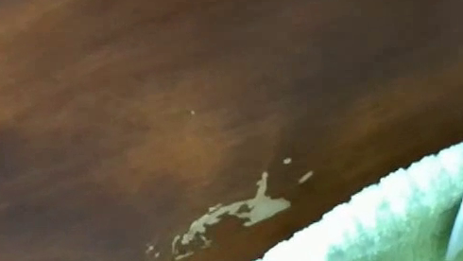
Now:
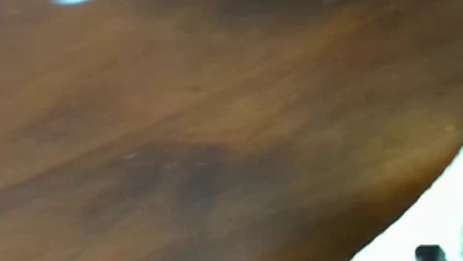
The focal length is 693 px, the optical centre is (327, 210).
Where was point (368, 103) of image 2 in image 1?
[96, 86]
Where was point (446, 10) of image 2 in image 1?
out of view
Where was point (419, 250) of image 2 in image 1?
moved
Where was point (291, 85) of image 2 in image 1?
[3, 66]
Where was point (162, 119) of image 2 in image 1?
out of view
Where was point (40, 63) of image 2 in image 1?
out of view
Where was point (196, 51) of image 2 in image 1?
out of view
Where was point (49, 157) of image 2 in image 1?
out of view
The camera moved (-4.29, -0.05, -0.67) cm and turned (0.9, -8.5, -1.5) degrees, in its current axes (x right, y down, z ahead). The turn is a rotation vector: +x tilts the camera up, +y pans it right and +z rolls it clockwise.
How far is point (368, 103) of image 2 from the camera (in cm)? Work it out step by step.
In image 1: (96, 86)
Lens distortion: small
Without the rotation = (96, 86) rotated by (-0.9, 8.5, 1.5) degrees = (209, 97)
Shift in x = 209 − 368 = -159 px
Pixels from centre = 209 − 327 = -118 px
Depth = (focal length × move right − pixels from centre × move ahead) ÷ shift = (693 × (-4.29) − (-118) × (-0.67)) ÷ (-159) = (-2972.97 − 79.06) ÷ (-159) = -3052.03 ÷ (-159) = 19.2 cm
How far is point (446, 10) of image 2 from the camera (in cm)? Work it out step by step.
In image 1: out of view, so can't triangulate
Depth by eye ≈ 17.8 cm
